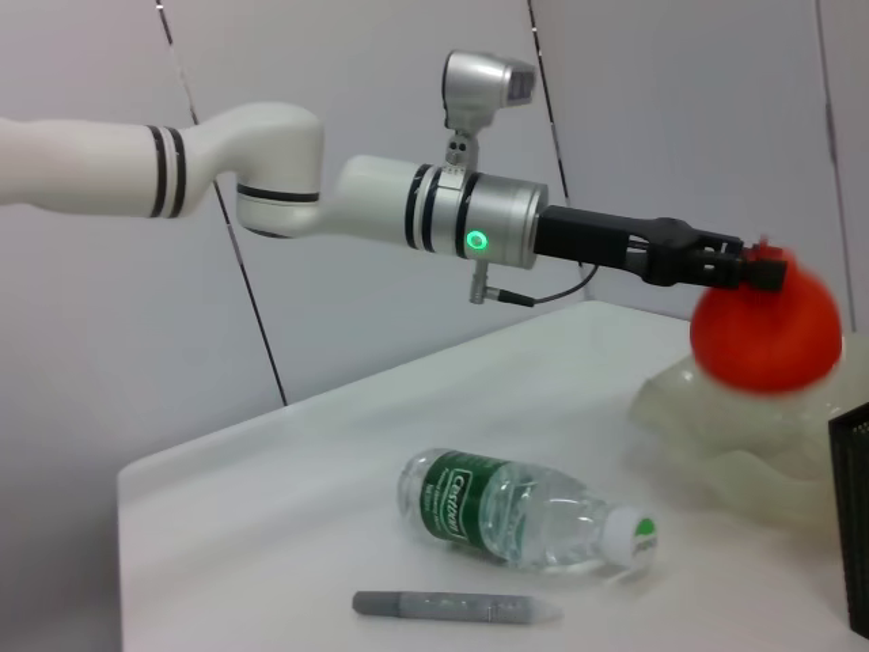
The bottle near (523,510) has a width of 6.3 centimeters.
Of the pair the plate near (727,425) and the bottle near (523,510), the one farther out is the plate.
